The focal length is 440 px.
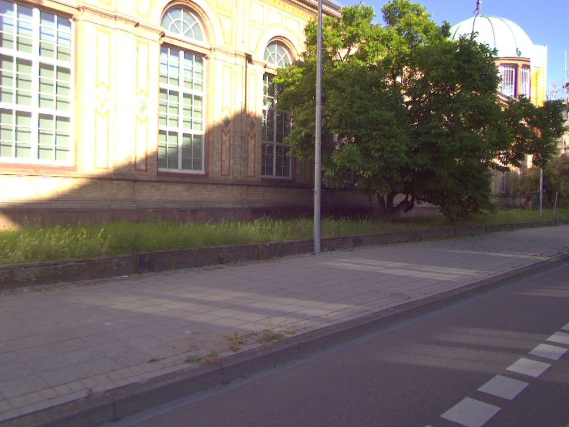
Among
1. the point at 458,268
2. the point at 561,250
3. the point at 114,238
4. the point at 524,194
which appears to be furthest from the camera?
the point at 524,194

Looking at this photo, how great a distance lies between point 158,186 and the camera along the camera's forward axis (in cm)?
1409

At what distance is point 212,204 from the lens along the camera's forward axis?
1568cm

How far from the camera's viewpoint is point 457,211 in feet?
70.8

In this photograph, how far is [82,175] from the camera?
12.1 meters

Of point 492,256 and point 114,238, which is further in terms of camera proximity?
point 492,256

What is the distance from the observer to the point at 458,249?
40.8 ft

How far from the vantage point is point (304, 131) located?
46.4 ft

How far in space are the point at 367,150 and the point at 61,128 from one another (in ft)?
30.0

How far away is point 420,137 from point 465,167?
282 centimetres

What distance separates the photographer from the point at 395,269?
8989 millimetres

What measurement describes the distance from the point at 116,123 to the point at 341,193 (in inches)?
473

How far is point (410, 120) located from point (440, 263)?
7.82m

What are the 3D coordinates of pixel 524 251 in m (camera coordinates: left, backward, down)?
(-6.45, -12.90, 0.99)

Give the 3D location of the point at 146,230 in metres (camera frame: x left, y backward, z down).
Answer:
(2.72, -8.50, 0.32)

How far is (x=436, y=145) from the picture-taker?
46.8 feet

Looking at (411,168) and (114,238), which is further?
(411,168)

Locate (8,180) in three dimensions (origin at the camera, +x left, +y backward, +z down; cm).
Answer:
(710, -1069, -81)

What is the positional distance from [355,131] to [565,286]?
6351mm

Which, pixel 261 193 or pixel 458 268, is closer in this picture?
pixel 458 268

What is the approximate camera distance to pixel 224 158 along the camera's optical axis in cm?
1627

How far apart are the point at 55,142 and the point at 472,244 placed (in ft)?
41.4

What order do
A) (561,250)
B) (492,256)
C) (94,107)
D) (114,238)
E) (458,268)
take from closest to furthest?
1. (114,238)
2. (458,268)
3. (492,256)
4. (94,107)
5. (561,250)
